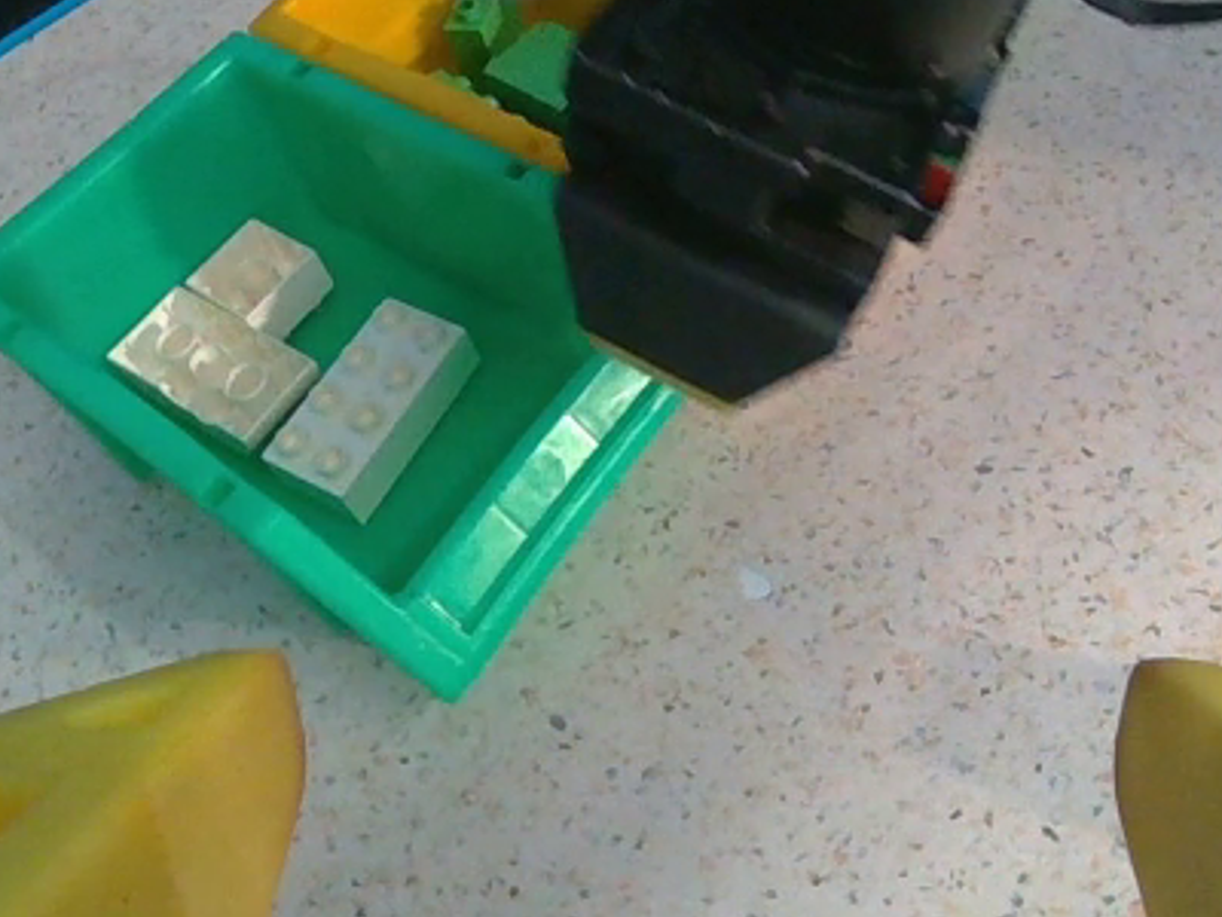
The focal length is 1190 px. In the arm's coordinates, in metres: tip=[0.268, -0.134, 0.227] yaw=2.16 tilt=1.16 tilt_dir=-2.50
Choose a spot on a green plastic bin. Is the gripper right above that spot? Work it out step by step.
Green plastic bin: pixel (420, 212)
Where the gripper would land: below the image
Gap right in the image ≈ -0.112 m
Gap up in the image ≈ 0.219 m
Image right, in the arm's axes = (cos(yaw), sin(yaw)) = (cos(2.16), sin(2.16)) = (-0.556, 0.831)
Image up, in the arm's axes = (-sin(yaw), cos(yaw)) = (-0.831, -0.556)
Move = gap right × image right + gap up × image up = -0.112 × (-0.556, 0.831) + 0.219 × (-0.831, -0.556) = (-0.120, -0.215) m
Goal = tip + move = (0.268, -0.134) + (-0.120, -0.215) = (0.148, -0.349) m
Distance to move = √((-0.120)² + (-0.215)²) = 0.246 m
Lined up (within 0.02 m)? 0.246 ≥ 0.02, so no
